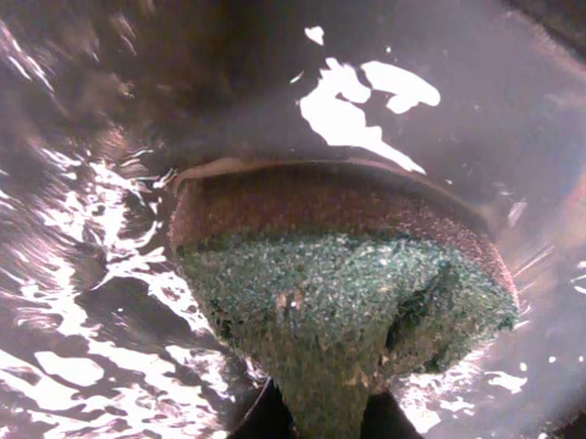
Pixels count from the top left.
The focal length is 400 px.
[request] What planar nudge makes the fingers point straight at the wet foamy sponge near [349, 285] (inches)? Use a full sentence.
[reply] To aim the arm at the wet foamy sponge near [349, 285], jog it 0.2 inches to the right and 1.3 inches up.
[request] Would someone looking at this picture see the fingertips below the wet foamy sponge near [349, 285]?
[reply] Yes.
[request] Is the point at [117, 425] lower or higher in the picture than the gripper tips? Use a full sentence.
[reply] The point at [117, 425] is lower in the picture.
